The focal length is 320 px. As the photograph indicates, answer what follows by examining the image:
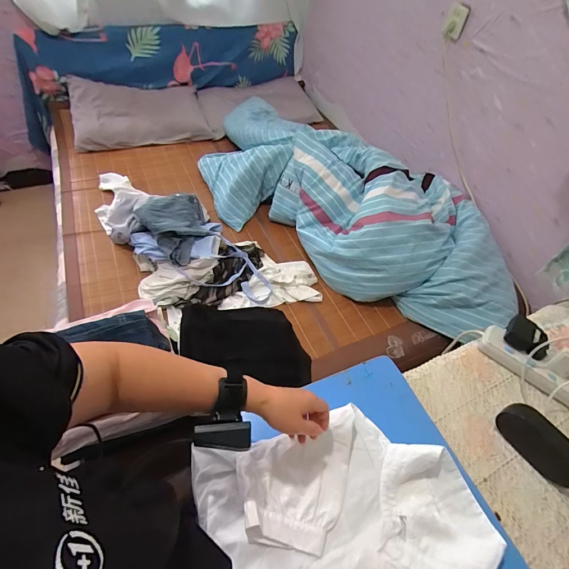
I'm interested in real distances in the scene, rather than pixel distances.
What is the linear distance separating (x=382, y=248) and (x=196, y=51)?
1693 millimetres

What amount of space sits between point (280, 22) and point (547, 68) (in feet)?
5.246

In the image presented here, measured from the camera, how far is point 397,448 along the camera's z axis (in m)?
0.523

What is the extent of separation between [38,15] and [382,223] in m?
1.996

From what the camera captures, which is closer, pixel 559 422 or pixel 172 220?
pixel 559 422

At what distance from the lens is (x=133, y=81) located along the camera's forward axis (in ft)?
6.224

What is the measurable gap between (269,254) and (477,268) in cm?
76.1

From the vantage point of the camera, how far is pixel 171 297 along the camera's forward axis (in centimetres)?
110.4

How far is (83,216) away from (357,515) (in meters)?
1.442

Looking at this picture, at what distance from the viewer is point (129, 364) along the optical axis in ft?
1.160

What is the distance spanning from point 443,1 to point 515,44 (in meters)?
0.514

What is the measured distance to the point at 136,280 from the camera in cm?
116.3

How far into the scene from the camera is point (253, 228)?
4.713 ft

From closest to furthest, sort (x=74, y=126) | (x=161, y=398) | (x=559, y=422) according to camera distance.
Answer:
(x=161, y=398)
(x=559, y=422)
(x=74, y=126)

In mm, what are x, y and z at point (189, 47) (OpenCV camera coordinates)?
(-542, -1358, 1843)

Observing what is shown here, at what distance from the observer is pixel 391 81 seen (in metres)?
1.605

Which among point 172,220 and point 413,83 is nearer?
point 172,220

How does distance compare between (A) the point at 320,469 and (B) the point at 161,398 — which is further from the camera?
(A) the point at 320,469

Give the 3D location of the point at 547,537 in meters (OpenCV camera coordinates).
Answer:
(0.412, 0.397, 0.504)

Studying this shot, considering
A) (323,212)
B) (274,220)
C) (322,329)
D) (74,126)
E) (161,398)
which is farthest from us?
(74,126)

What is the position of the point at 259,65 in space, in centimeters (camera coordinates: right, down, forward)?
(-16.1, -140.9, 207.5)

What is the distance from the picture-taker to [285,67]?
213.3 centimetres

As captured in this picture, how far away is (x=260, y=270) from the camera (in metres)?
1.224
